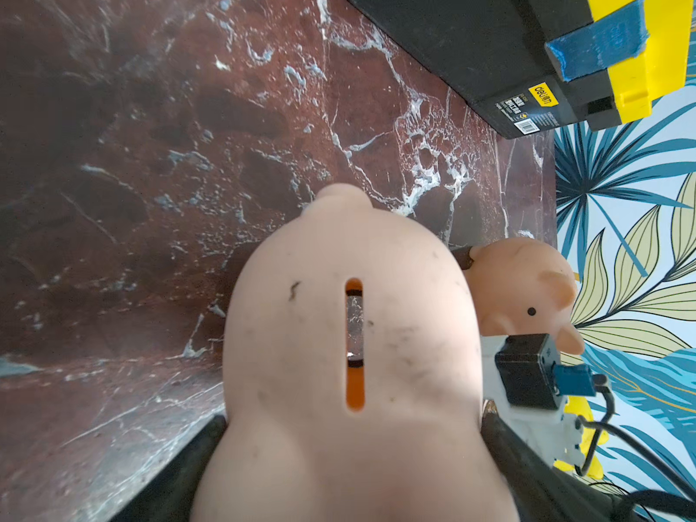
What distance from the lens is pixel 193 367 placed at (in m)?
0.151

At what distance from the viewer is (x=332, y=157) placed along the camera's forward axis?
8.41 inches

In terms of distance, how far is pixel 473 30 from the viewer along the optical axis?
23.7cm

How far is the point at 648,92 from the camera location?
29.0 centimetres

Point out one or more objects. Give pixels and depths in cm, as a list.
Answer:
- pale pink pig [411,316]: 8.5 cm

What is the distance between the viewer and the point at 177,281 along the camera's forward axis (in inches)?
5.76

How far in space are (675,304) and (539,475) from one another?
2.536 ft

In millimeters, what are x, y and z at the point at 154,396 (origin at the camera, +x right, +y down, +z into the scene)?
(-91, 60, 140)

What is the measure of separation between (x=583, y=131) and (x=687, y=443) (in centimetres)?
62.9

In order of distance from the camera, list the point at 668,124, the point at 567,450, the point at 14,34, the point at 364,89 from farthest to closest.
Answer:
the point at 668,124
the point at 364,89
the point at 567,450
the point at 14,34

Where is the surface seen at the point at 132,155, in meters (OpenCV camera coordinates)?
(-0.098, -0.045, 0.135)

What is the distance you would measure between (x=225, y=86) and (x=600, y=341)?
2.773ft

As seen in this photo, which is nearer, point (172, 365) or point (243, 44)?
point (172, 365)

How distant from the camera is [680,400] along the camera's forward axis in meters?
0.566

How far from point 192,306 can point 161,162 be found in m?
0.068

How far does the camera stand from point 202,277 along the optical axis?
0.154 meters

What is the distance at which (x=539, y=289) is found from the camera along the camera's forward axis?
0.866 feet

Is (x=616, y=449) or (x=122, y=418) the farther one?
(x=616, y=449)
